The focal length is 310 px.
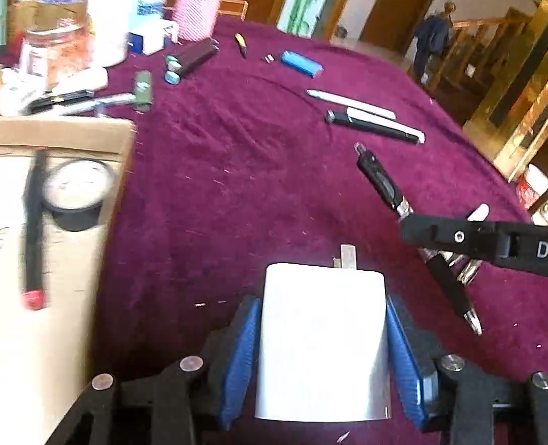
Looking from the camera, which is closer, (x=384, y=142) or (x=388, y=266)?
(x=388, y=266)

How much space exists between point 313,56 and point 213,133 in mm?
387

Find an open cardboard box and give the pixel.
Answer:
(44, 132)

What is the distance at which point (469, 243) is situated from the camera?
0.124 metres

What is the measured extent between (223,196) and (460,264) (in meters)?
0.223

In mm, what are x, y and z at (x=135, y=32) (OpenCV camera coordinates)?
(-221, -281, 376)

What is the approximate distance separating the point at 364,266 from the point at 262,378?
157 millimetres

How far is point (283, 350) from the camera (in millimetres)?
95

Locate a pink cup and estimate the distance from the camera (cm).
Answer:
(200,5), 41.9 cm

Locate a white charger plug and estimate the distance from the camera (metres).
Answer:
[322,345], 0.095 metres

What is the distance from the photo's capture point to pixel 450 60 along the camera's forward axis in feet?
8.742

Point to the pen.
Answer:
(383, 179)

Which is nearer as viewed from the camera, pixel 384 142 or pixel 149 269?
pixel 149 269

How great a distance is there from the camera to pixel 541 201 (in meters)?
0.732

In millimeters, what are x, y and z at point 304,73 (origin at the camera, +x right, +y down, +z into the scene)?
(45, -246, 475)

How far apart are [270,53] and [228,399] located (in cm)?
55.9

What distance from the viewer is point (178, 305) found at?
0.173 metres

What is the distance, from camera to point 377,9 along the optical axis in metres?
3.739

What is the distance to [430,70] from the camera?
9.270 feet

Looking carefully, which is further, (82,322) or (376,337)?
(82,322)

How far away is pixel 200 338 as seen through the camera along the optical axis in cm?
16.4
